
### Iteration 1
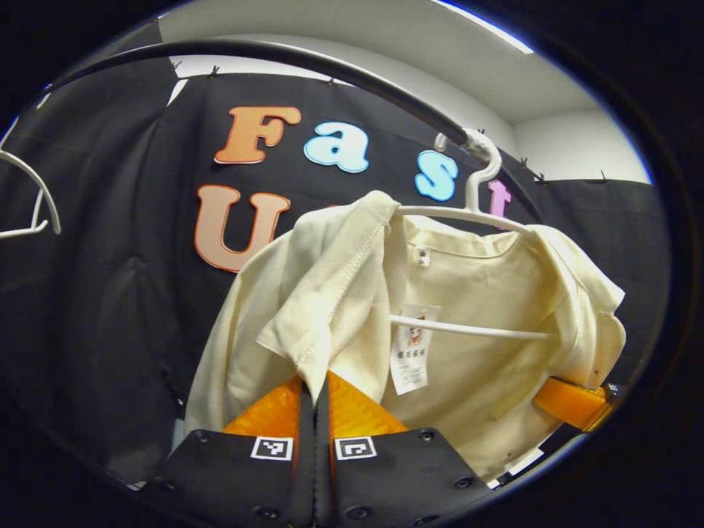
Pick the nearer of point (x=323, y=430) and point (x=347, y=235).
Point (x=323, y=430) is closer to the camera.

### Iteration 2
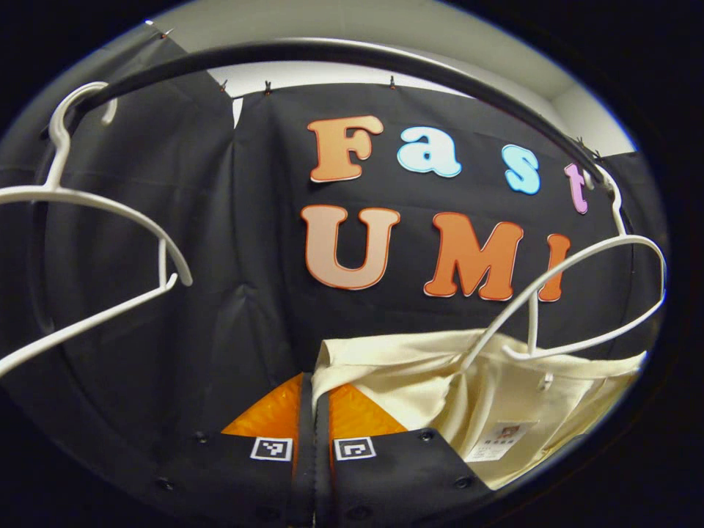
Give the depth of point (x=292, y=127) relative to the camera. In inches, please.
29.4 inches, roughly.
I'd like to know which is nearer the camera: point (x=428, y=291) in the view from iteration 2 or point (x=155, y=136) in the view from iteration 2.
Point (x=155, y=136) in the view from iteration 2, by the look of it.
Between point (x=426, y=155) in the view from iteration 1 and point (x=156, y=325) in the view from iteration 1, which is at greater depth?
Point (x=426, y=155) in the view from iteration 1 is the farther one.
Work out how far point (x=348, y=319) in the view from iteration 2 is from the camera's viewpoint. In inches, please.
Maybe 30.0 inches.
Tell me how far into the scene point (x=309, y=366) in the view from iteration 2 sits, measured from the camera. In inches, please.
Roughly 33.1 inches.
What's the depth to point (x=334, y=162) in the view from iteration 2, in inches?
It's about 29.1 inches away.
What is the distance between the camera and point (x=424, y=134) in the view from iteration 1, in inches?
32.9 inches, roughly.
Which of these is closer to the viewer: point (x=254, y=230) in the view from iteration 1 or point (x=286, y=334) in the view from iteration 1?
The nearer one is point (x=286, y=334) in the view from iteration 1.
